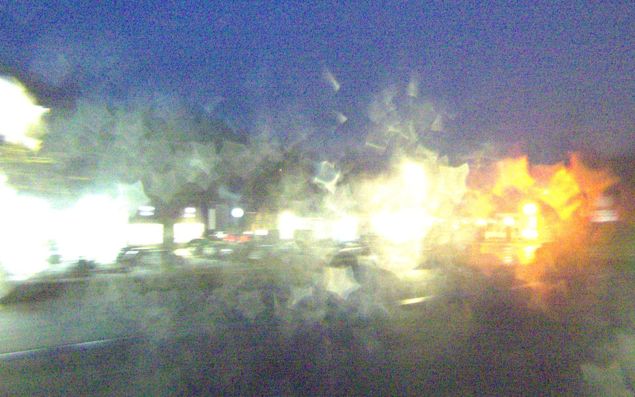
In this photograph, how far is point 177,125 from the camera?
29041 mm

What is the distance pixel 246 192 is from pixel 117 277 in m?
28.2

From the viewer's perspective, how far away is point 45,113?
2500cm

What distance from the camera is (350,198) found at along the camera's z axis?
42.4 m

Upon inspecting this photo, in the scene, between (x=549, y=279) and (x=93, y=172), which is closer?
(x=549, y=279)

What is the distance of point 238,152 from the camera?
3707 cm

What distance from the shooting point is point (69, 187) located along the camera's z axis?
24777 millimetres

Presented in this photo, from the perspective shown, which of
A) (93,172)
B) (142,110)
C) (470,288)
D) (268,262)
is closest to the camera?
(470,288)

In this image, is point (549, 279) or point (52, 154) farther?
point (52, 154)

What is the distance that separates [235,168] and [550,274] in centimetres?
3088

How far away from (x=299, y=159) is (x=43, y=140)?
18948mm

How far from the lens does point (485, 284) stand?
7.88m

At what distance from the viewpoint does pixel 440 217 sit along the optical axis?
63.4 meters

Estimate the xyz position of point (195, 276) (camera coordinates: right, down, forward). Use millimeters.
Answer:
(-2605, 1593, 8462)

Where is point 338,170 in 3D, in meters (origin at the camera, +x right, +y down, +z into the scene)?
(2.03, -2.74, 41.45)

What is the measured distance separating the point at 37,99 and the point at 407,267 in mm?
20159

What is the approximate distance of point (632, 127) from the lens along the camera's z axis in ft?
51.5

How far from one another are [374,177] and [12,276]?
36.7 m

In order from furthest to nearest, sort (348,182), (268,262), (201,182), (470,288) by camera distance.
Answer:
(348,182) > (201,182) > (268,262) > (470,288)

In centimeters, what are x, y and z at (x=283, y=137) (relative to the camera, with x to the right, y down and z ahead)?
(-287, -494, 3421)

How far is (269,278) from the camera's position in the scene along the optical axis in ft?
29.6

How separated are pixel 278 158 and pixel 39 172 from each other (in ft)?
60.3

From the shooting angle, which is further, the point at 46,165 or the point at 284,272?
the point at 46,165
